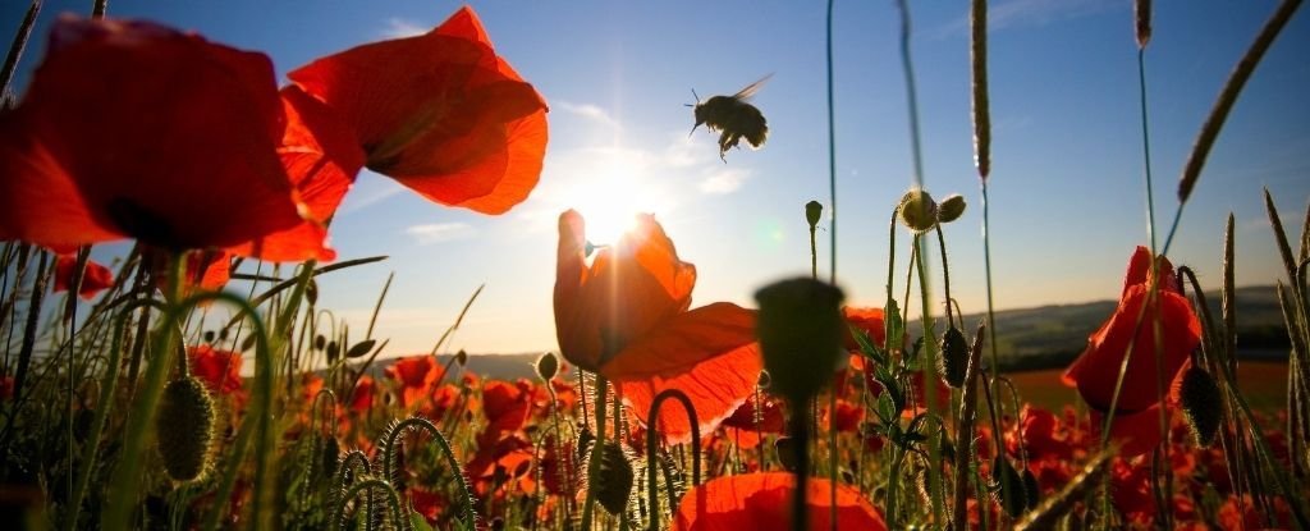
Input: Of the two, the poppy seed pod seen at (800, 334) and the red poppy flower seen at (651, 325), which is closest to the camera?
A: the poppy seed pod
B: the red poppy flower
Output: A
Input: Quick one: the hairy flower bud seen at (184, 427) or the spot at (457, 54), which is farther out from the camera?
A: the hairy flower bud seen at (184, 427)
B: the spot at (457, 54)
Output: B
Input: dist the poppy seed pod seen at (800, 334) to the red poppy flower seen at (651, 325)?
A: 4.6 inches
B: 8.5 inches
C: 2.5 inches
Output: A
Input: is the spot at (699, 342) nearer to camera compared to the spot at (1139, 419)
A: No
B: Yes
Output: B
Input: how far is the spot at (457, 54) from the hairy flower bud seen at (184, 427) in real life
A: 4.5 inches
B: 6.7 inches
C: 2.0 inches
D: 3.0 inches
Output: A
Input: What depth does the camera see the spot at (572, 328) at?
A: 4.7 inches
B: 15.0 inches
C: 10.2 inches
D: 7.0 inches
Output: C
